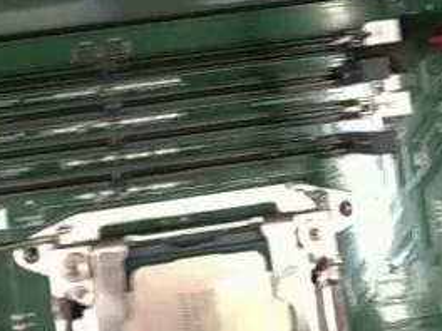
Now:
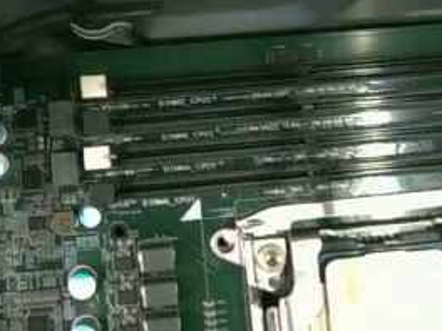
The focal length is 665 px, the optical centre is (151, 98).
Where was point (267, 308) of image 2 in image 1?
[74, 319]
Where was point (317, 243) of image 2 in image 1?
[124, 249]
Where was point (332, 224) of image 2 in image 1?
[143, 229]
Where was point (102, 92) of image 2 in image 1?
out of view
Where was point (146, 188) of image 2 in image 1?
out of view
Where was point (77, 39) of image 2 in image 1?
out of view
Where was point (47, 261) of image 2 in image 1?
out of view
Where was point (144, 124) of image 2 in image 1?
out of view
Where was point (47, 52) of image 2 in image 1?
out of view
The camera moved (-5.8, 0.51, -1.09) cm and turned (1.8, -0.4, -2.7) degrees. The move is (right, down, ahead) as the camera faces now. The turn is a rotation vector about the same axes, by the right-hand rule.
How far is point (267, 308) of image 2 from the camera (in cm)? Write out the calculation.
Match in image 1: (74, 319)
Lens distortion: small
Without the rotation = (74, 319) rotated by (-1.8, 0.4, 2.7) degrees = (67, 338)
Disparity in x = 67 − 267 = -200 px
Pixels from centre = 67 − 151 = -84 px
Depth = (focal length × move right − pixels from centre × move ahead) ÷ disparity = (665 × (-5.8) − (-84) × (-1.09)) ÷ (-200) = (-3857 − 91.56) ÷ (-200) = -3948.56 ÷ (-200) = 19.7 cm
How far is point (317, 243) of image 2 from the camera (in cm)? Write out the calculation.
Match in image 1: (124, 249)
Lens distortion: small
Without the rotation = (124, 249) rotated by (-1.8, 0.4, 2.7) degrees = (121, 270)
Disparity in x = 121 − 317 = -196 px
Pixels from centre = 121 − 151 = -30 px
Depth = (focal length × move right − pixels from centre × move ahead) ÷ disparity = (665 × (-5.8) − (-30) × (-1.09)) ÷ (-196) = (-3857 − 32.7) ÷ (-196) = -3889.7 ÷ (-196) = 19.8 cm
